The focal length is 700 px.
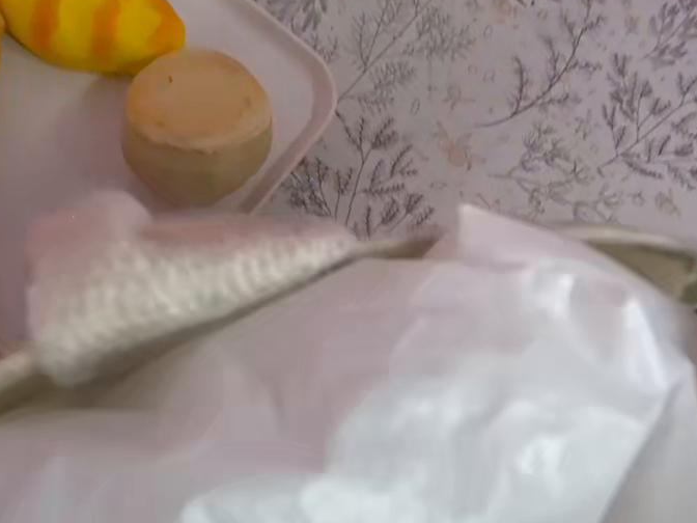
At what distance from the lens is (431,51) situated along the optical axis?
0.456 metres

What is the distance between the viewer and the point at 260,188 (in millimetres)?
383

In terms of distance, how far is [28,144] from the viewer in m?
0.363

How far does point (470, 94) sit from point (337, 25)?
9.3cm

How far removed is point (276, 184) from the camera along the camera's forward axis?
0.377 meters

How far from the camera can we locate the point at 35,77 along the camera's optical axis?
37.6cm

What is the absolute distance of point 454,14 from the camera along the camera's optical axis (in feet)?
1.547

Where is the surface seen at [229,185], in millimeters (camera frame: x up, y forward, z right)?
(34, 347, -61)

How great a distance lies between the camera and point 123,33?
1.193ft

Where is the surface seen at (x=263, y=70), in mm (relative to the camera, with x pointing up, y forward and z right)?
(104, 414, -52)

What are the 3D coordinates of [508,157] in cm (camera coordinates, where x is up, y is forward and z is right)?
(5.8, 44.3, 9.7)

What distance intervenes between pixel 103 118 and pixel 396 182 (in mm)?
170

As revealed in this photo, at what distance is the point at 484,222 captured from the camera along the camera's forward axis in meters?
0.096

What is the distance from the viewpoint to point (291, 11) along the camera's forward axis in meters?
0.438
